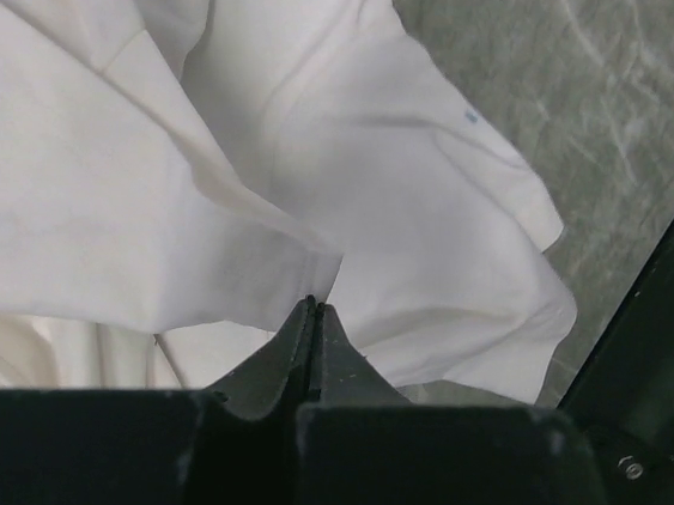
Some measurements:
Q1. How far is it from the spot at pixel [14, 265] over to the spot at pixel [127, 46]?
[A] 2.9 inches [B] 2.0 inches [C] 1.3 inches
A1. [A]

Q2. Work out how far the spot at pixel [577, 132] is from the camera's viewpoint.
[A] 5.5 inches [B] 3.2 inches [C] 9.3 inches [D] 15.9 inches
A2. [C]

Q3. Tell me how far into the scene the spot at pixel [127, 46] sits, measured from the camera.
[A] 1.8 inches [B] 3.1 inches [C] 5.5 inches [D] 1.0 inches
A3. [C]

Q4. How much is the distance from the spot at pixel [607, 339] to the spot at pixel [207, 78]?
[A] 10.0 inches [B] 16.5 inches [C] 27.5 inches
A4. [A]

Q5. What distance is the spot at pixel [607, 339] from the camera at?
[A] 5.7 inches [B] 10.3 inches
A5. [B]

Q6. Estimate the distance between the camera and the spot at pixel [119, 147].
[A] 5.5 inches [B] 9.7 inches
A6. [A]

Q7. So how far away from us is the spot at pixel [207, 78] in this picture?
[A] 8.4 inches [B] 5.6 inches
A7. [A]

